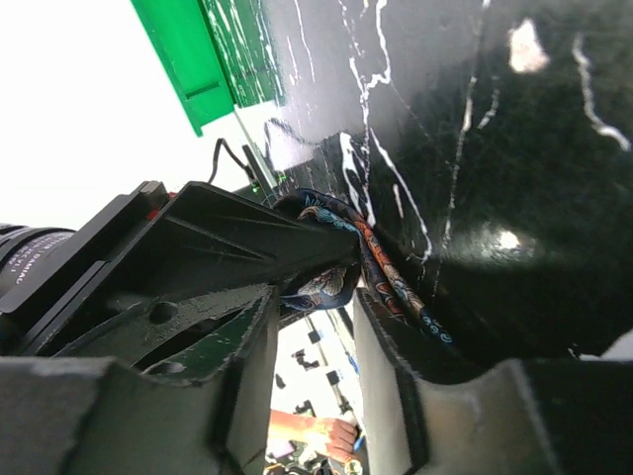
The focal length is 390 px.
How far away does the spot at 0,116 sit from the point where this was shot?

64.9 cm.

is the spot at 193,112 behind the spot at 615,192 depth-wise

Yes.

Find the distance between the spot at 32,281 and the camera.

13.1 cm.

